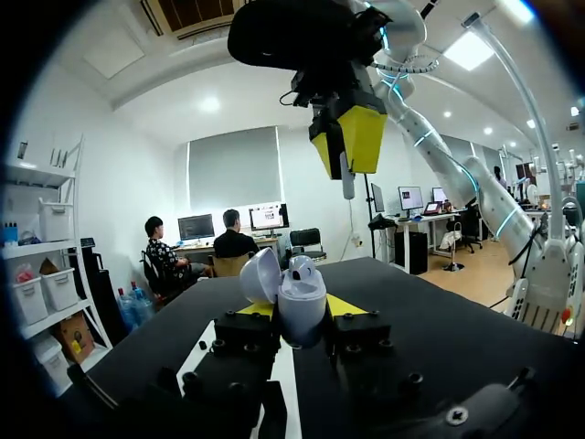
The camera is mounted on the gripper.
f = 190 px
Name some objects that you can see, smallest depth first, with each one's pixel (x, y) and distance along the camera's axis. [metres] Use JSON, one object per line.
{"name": "black office chair", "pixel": [164, 287], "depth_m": 1.583}
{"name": "black office chair", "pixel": [299, 240], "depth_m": 2.051}
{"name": "white desk", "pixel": [433, 219], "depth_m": 2.077}
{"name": "black computer tower", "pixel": [418, 240], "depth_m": 2.133}
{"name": "computer monitor", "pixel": [193, 227], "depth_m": 2.283}
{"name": "computer monitor", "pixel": [377, 198], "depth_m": 2.320}
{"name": "computer monitor", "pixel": [410, 198], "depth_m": 2.488}
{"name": "computer monitor", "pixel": [275, 216], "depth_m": 2.622}
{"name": "computer monitor", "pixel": [439, 195], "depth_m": 2.783}
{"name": "gray window blind", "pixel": [240, 167], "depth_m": 2.849}

